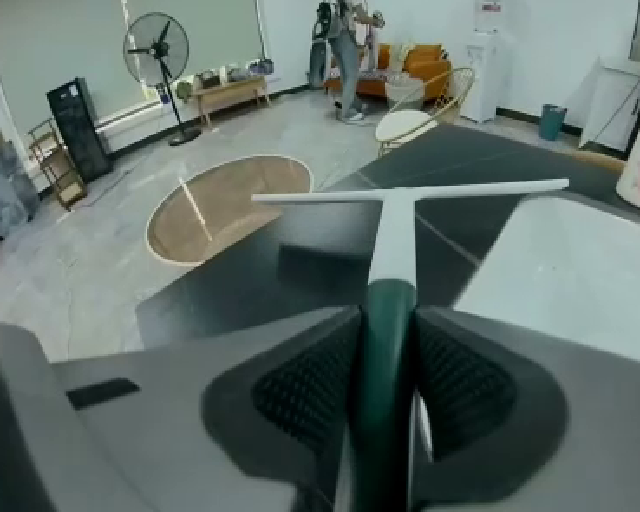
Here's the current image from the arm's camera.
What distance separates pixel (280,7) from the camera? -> around 272.5 cm
